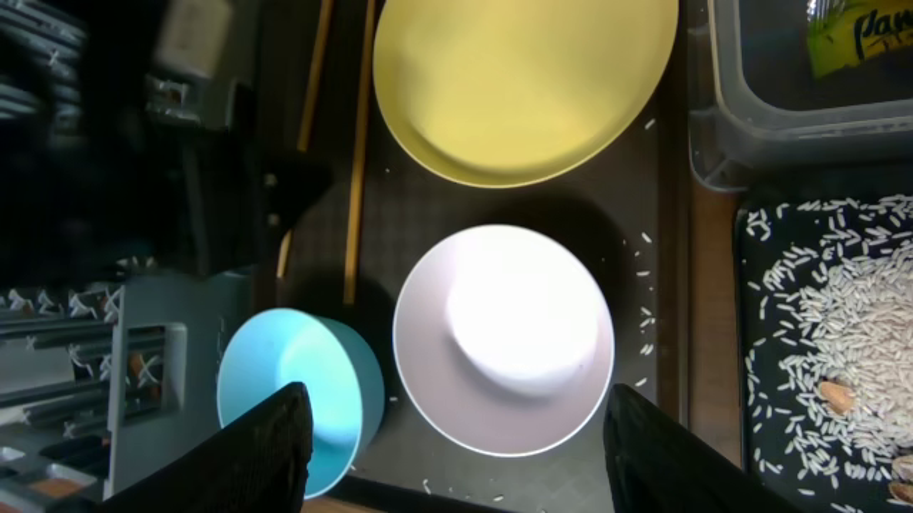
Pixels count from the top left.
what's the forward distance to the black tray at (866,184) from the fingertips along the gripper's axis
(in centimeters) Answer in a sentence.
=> Moving straight along its axis, the tool tip reaches the level of the black tray at (866,184) after 14.1 cm.
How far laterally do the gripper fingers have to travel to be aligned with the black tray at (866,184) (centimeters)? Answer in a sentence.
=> To line the gripper up with the black tray at (866,184), it needs to move 19.5 cm right.
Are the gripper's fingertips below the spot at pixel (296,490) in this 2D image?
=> No.
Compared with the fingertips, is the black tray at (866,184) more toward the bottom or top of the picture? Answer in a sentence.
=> The black tray at (866,184) is closer to the top edge than the fingertips.
